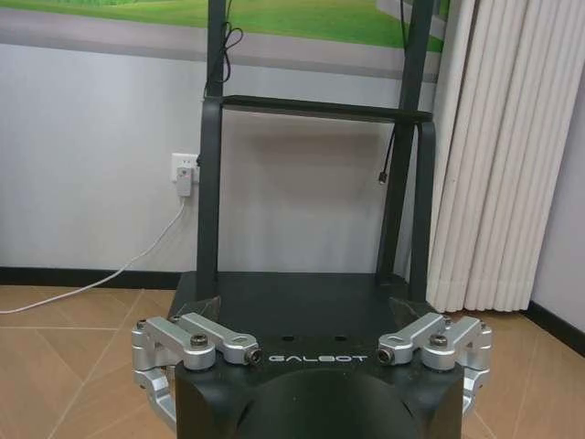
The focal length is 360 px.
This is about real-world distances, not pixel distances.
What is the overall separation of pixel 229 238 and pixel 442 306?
2.211 feet

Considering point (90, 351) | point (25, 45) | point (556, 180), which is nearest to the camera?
point (90, 351)

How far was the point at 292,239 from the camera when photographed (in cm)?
114.0

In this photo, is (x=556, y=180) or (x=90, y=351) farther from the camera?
(x=556, y=180)

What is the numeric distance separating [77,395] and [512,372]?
0.97 m

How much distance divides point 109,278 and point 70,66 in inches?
23.80

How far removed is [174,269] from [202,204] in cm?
41.8

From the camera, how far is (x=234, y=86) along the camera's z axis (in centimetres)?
100.7

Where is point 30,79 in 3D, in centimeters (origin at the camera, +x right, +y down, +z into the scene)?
(-68.9, -38.2, 94.7)

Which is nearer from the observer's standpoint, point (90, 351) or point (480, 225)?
point (90, 351)

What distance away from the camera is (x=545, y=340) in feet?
3.35

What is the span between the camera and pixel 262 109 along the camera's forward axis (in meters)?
0.81

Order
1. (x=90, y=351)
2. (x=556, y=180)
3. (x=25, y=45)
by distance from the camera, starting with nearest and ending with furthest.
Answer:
(x=90, y=351)
(x=25, y=45)
(x=556, y=180)

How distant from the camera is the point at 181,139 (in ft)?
3.37

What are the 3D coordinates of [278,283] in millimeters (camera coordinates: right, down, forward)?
(-31, 179, 1056)

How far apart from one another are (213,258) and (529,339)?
92.2 centimetres

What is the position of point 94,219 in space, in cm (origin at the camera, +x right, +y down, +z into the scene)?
(-57.9, -0.9, 106.2)

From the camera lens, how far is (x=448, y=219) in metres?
1.02

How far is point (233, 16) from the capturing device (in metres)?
0.95

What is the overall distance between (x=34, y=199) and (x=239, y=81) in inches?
26.90

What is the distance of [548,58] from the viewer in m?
0.93

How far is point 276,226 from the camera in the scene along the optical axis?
3.688 ft
